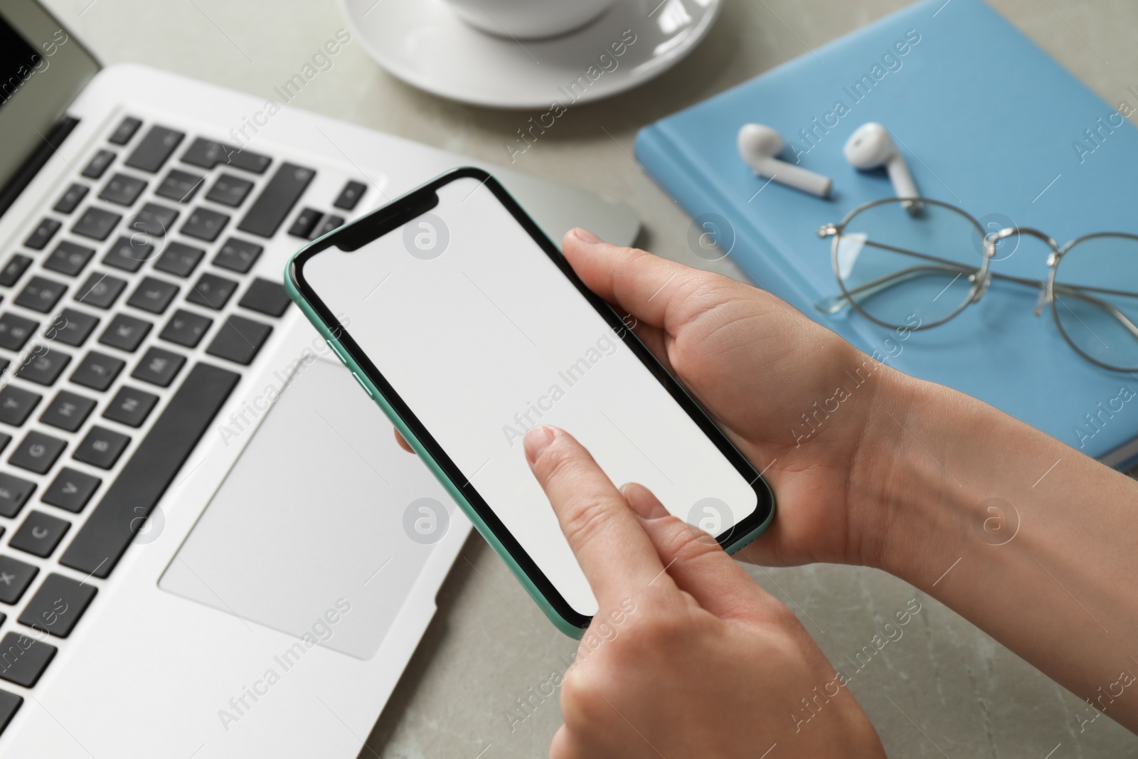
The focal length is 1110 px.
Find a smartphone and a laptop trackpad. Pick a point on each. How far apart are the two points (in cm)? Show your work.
Smartphone: pixel (511, 372), depth ~ 32.1 cm
Laptop trackpad: pixel (313, 520), depth ~ 32.2 cm
Gap across the image ~ 7.2 cm
Depth gap = 32.2 - 32.1 = 0.1 cm
Total distance = sqrt(gap across the image**2 + depth gap**2) = sqrt(7.2**2 + 0.1**2) = 7.2 cm
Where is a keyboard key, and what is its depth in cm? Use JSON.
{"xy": [151, 470], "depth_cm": 32.6}
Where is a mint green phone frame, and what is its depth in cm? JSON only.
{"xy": [424, 447], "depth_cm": 30.7}
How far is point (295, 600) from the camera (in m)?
0.310
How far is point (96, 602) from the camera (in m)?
0.311
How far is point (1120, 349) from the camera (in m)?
0.368
